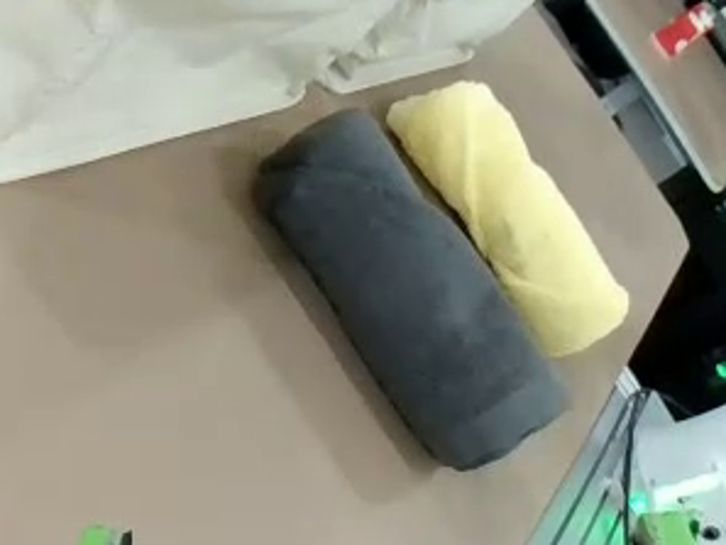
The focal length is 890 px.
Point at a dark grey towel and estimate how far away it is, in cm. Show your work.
Location: (426, 314)
Endpoints: (302, 132), (514, 446)
Span in pixels = sqrt((514 - 302)^2 + (446 - 132)^2) = 379 px
Actual span ≈ 20.4 cm
Distance = focal length * actual span / span in pixels = 890 * 20.4 / 379 = 47.9 cm
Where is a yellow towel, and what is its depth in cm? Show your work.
Location: (458, 135)
Endpoints: (432, 94), (596, 340)
Span in pixels = sqrt((596 - 432)^2 + (340 - 94)^2) = 296 px
Actual span ≈ 21.3 cm
Distance = focal length * actual span / span in pixels = 890 * 21.3 / 296 = 64.0 cm
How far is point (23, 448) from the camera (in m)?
0.330
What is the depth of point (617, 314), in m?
0.630
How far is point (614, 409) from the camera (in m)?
1.046
